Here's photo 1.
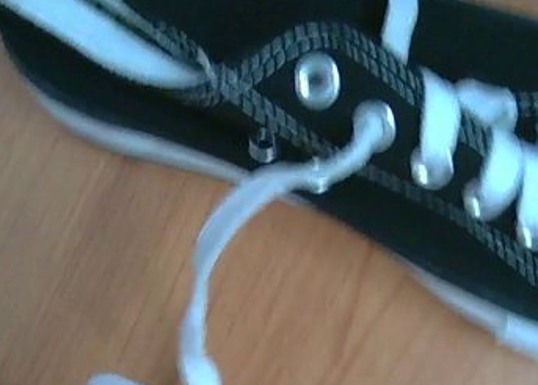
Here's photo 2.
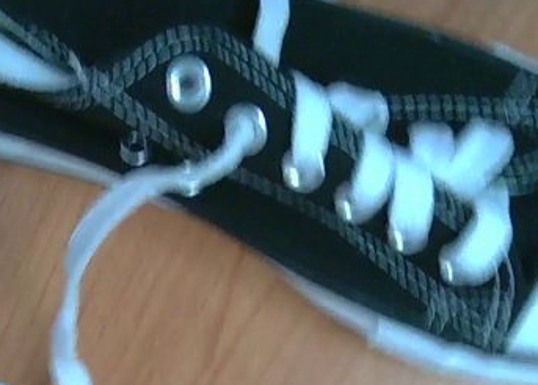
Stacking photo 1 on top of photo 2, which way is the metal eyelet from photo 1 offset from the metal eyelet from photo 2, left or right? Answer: Right
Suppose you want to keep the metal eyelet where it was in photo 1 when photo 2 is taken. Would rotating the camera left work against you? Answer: No
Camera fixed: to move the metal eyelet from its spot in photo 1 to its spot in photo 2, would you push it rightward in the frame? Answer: No
